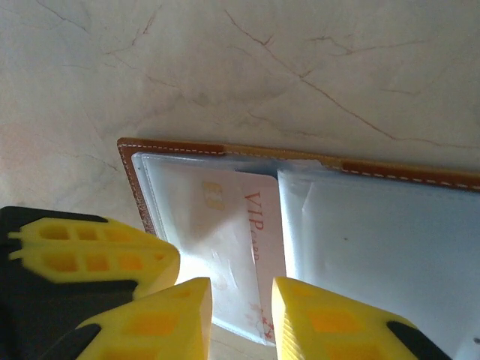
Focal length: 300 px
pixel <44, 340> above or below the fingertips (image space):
below
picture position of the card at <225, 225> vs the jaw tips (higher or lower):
higher
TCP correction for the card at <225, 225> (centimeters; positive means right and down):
(-0.6, -0.1)
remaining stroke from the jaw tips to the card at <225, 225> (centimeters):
3.6
